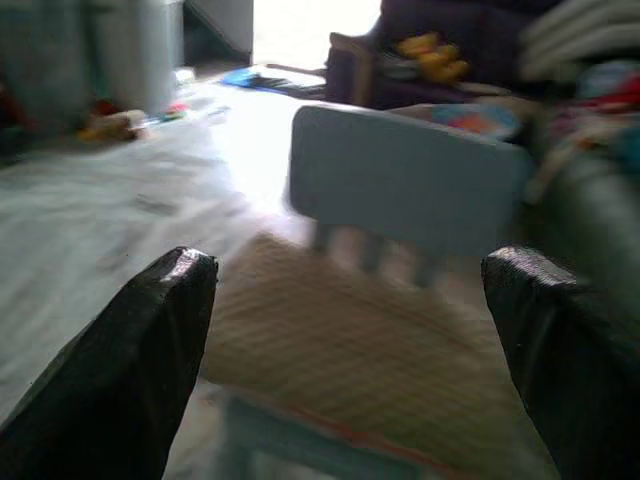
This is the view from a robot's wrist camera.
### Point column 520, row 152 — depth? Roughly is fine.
Estimated at 60 cm.

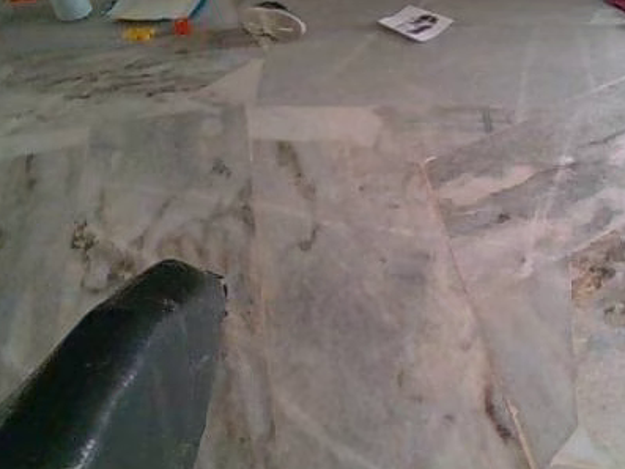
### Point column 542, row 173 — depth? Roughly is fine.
Estimated at 117 cm.

